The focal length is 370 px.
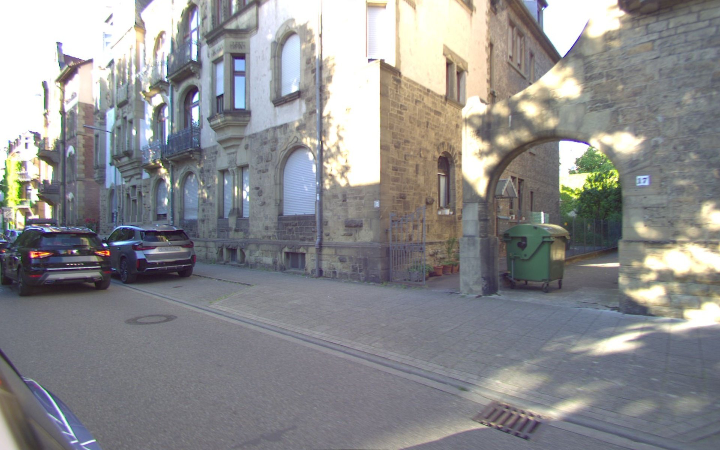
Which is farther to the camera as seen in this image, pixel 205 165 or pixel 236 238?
pixel 205 165

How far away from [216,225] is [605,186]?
37.6m

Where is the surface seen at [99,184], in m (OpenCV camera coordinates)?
(-17.12, -2.57, 25.12)

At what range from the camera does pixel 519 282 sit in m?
8.77

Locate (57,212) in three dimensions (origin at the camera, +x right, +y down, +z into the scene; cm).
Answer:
(-2705, -97, 3405)

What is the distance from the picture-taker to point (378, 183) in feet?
31.1

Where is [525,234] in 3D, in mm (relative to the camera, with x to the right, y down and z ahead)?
(3636, 217, 7942)

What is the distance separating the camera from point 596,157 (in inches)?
2523

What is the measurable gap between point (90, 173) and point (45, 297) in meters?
26.6

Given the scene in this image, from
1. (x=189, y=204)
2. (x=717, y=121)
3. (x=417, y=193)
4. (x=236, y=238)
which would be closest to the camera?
(x=717, y=121)

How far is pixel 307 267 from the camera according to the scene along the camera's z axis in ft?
36.3

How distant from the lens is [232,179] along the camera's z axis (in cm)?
1424

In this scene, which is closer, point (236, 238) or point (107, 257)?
point (107, 257)

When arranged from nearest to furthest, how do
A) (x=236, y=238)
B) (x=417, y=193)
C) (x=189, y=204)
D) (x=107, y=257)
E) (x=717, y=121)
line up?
(x=717, y=121), (x=107, y=257), (x=417, y=193), (x=236, y=238), (x=189, y=204)

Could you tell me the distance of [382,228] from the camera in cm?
949

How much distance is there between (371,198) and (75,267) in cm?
686

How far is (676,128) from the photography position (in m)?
5.61

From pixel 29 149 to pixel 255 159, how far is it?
5549 centimetres

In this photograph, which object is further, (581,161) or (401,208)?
(581,161)

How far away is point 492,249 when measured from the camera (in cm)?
759

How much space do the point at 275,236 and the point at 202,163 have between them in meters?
5.82

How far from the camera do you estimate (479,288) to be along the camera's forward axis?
7.63 metres

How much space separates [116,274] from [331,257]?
5.21 meters
